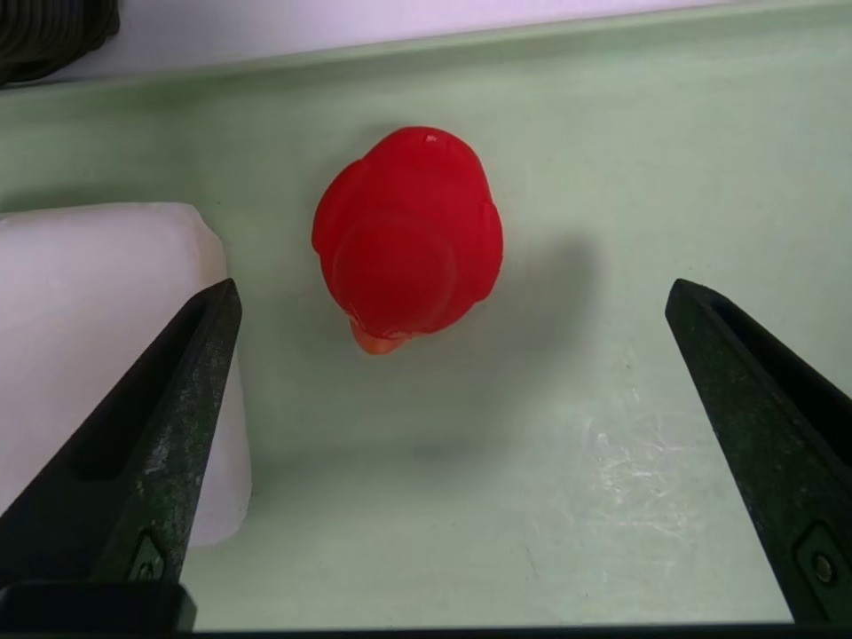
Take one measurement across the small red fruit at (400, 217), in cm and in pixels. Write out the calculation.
Real span ~ 4.6 cm
Endpoints: (372, 148), (446, 327)
Span in the image = sqrt((446 - 372)**2 + (327 - 148)**2) = 194 px
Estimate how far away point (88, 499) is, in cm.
7.1
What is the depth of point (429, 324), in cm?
12.8
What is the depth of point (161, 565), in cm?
8.0
